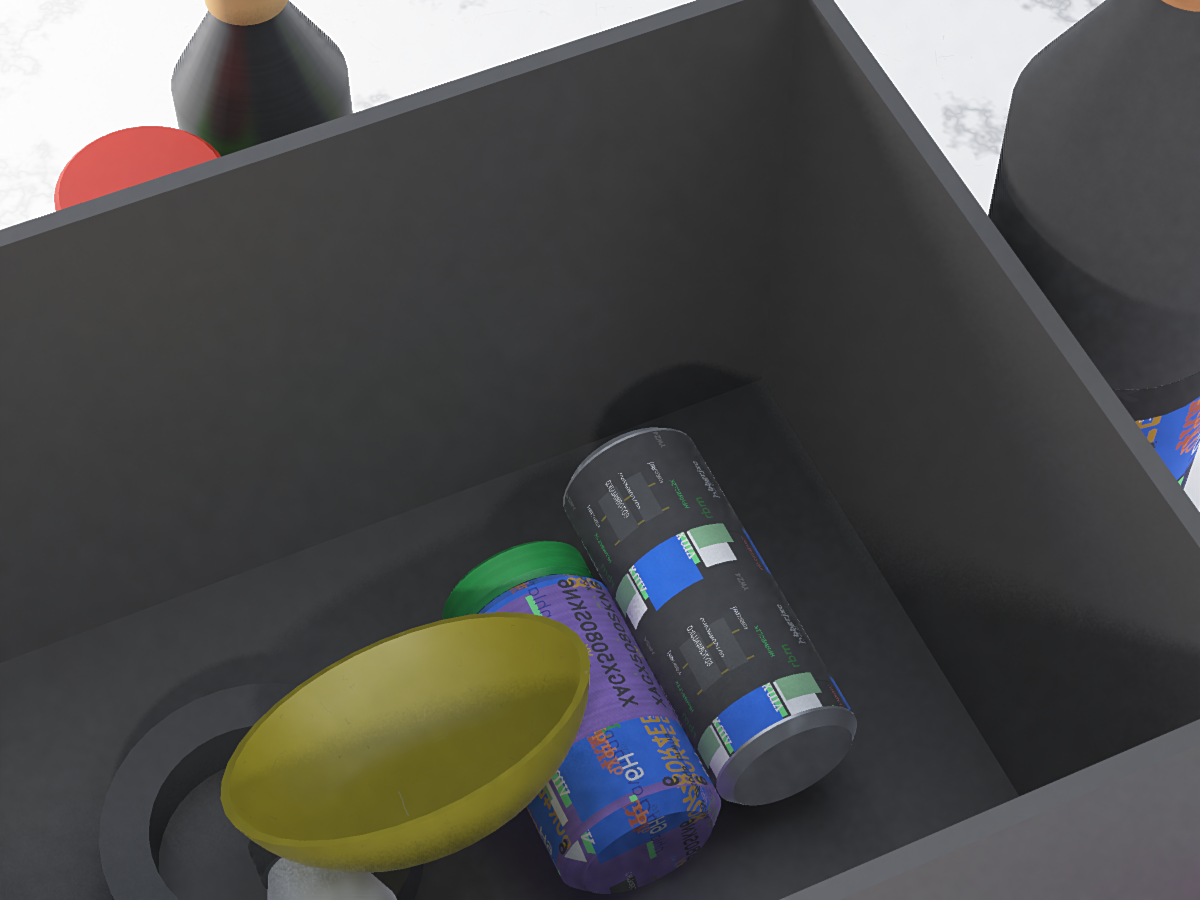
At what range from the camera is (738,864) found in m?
0.880

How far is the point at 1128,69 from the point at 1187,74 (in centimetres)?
1.7

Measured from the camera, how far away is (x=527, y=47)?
43.64 inches

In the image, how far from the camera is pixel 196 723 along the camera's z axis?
0.884 meters

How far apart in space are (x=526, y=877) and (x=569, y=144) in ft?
0.831

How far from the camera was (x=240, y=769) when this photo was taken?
2.688ft

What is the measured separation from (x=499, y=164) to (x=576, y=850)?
22.8 centimetres

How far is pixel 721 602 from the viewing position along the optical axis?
0.857 m

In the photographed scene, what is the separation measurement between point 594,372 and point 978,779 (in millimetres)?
206

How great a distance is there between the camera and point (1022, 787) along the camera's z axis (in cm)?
88.9

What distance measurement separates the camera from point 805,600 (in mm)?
942

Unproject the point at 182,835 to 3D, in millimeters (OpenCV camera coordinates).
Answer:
(-146, 135, 885)

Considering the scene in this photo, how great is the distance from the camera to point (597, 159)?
849 millimetres

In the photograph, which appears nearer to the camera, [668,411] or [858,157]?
[858,157]

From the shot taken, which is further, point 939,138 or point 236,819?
point 939,138

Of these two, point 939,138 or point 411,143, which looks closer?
point 411,143

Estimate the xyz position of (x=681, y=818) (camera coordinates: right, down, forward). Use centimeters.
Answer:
(2.7, 12.2, 83.9)
